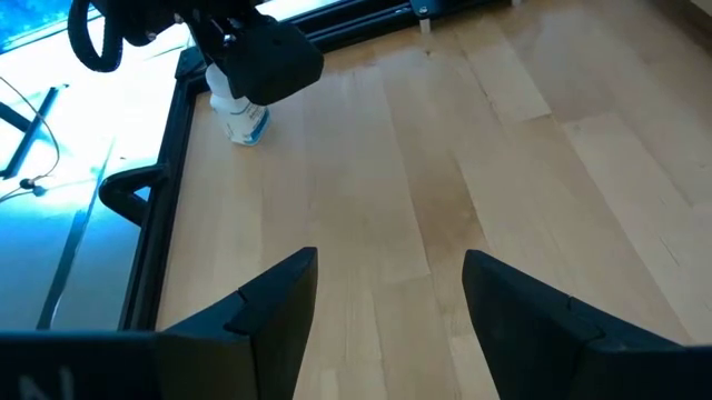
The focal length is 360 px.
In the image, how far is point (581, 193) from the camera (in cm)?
27.7

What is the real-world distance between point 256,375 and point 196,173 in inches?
15.08

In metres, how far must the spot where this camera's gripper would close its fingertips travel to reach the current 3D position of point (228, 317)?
0.06

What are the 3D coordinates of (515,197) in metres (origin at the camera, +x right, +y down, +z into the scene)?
(0.126, -0.005, 0.290)

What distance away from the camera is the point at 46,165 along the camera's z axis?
198.1 cm

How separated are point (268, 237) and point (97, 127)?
2302mm

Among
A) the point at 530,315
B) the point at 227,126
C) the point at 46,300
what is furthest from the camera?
the point at 46,300

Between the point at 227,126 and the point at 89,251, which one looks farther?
the point at 89,251

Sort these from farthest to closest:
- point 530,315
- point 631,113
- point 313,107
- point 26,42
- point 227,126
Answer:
point 26,42
point 313,107
point 227,126
point 631,113
point 530,315

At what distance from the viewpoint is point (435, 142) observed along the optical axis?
33.9cm

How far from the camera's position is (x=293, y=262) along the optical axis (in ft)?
0.30

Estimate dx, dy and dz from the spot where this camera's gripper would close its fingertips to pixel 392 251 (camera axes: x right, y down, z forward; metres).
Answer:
(0.017, 0.020, 0.182)

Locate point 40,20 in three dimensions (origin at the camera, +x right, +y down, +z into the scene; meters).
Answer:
(-2.879, -1.658, 3.229)

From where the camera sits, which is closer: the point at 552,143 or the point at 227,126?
the point at 552,143

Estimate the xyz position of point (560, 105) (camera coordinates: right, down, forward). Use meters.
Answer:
(0.183, -0.090, 0.325)

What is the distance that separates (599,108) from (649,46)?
0.297 feet

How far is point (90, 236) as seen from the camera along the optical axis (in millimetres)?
1597

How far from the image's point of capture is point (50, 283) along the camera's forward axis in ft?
4.93

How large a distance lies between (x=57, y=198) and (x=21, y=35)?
256.8 centimetres

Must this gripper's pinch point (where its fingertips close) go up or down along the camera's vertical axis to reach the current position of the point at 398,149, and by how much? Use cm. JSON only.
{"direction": "up", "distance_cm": 7.1}

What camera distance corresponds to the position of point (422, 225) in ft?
0.98

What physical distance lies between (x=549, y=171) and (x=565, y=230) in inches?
2.12

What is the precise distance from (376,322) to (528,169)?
0.18 metres

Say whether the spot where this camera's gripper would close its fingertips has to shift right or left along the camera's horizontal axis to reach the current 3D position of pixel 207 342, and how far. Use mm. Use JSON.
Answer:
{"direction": "left", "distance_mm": 29}

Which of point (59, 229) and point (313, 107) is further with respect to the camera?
point (59, 229)

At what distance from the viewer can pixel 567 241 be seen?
261mm

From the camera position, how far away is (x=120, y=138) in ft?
6.38
